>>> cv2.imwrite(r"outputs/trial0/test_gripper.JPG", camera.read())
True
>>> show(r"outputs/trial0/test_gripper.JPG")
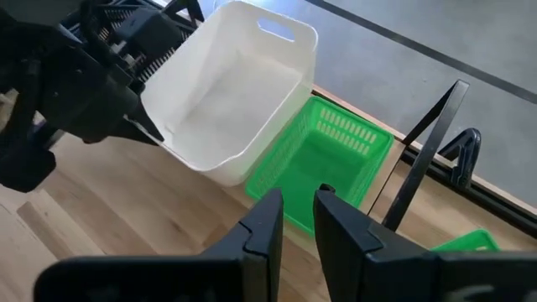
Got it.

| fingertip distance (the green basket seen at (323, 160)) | 29.2 centimeters. |
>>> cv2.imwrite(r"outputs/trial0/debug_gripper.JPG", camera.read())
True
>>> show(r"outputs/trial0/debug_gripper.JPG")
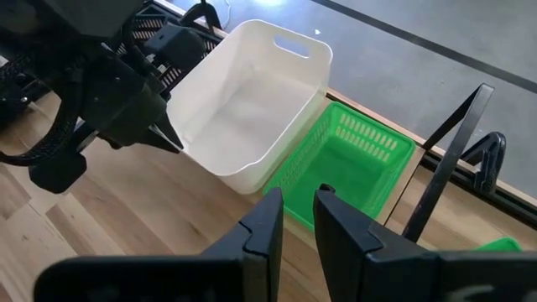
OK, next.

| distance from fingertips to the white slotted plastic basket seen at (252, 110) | 34.7 centimeters. |
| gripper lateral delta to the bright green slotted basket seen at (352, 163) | Right: 10.3 centimeters. |
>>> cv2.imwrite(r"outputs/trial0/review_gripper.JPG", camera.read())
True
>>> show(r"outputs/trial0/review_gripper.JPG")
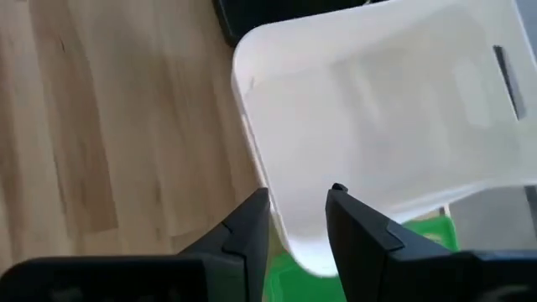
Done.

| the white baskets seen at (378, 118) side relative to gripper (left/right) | Right. |
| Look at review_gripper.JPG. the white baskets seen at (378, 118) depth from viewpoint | 28.2 centimeters. |
